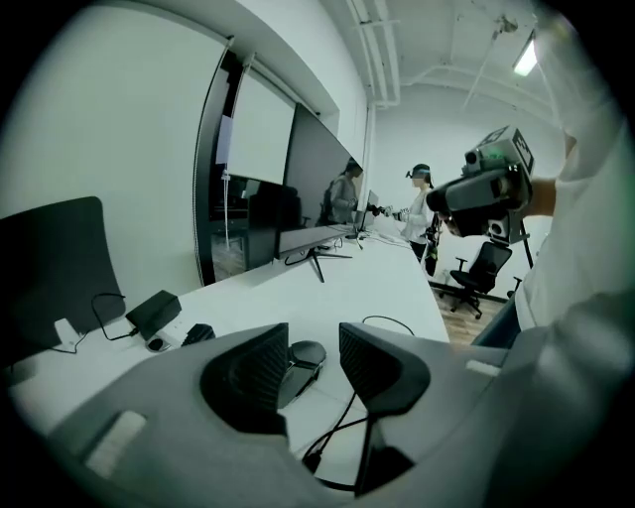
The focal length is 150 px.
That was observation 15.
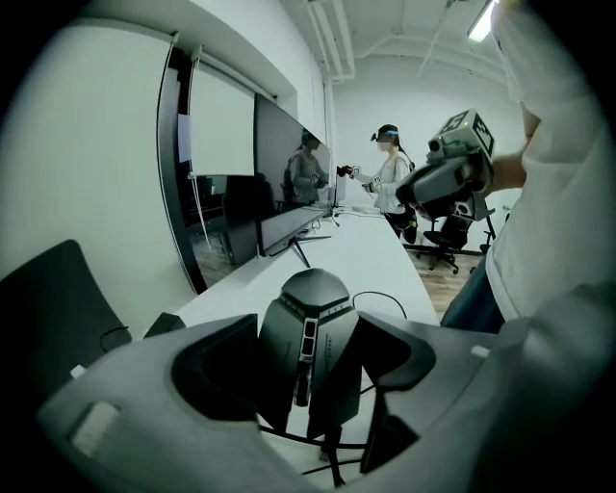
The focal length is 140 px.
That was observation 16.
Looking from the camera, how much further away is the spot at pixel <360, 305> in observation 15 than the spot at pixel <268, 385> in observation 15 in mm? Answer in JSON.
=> {"answer_mm": 297}
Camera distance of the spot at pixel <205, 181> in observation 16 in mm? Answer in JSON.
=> {"answer_mm": 563}
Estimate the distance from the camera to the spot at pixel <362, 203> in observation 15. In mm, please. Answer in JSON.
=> {"answer_mm": 2095}
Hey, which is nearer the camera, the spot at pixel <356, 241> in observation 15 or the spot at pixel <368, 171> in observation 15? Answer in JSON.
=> {"answer": "spot at pixel <356, 241> in observation 15"}
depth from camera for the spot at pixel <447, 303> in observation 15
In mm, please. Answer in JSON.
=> {"answer_mm": 1775}
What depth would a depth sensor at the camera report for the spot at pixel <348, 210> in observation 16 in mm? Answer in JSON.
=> {"answer_mm": 1499}
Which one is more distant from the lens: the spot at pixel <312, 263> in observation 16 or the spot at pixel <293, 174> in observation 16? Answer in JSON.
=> {"answer": "spot at pixel <312, 263> in observation 16"}
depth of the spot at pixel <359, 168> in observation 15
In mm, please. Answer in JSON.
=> {"answer_mm": 672}
